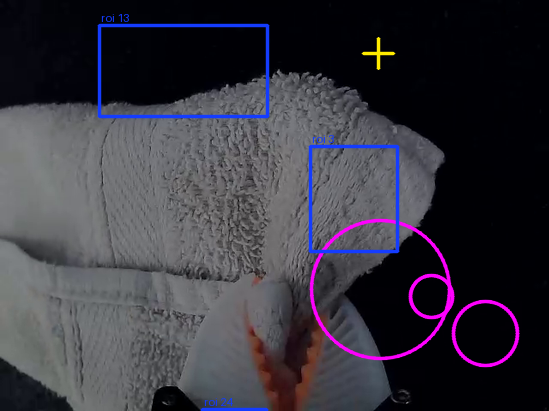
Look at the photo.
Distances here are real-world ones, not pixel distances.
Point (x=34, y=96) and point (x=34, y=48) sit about three centimetres from each other.
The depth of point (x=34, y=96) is nineteen centimetres.
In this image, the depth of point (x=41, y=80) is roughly nineteen centimetres.
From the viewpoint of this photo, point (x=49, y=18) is eighteen centimetres away.
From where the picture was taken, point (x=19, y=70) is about twenty centimetres away.
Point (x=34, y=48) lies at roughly nineteen centimetres from the camera.
